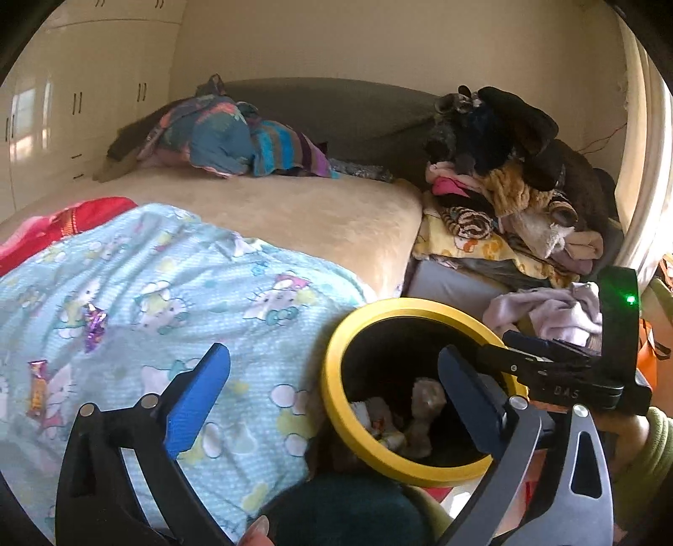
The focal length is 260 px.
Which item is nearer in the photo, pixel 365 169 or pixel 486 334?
pixel 486 334

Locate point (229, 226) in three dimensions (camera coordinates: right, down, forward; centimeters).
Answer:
(-25.5, -12.2, 58.2)

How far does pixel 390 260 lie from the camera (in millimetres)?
623

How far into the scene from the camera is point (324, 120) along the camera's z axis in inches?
55.31

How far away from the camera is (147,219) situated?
0.470 meters

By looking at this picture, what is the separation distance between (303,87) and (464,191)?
4.191 feet

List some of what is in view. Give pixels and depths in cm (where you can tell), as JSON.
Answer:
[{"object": "beige cover", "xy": [315, 210], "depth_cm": 72.9}, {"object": "orange wrapper", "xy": [37, 389]}, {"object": "light blue cartoon blanket", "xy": [176, 286], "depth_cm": 32.8}, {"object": "purple wrapper", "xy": [94, 326]}, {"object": "lilac cloth", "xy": [547, 311], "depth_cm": 54.5}]

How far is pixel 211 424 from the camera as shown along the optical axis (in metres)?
0.188

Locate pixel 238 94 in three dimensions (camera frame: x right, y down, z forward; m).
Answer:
(-0.739, -1.407, 1.525)

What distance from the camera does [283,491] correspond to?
17.8 cm

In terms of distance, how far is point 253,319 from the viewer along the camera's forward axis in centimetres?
31.5

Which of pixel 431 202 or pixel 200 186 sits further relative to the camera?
pixel 431 202

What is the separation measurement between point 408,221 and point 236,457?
816 mm

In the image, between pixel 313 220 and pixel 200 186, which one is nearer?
pixel 313 220

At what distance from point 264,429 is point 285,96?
1.860 m

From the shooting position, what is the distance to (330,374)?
0.795 ft

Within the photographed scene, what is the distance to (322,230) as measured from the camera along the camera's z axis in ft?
2.008

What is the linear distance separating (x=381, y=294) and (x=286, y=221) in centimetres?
29.9
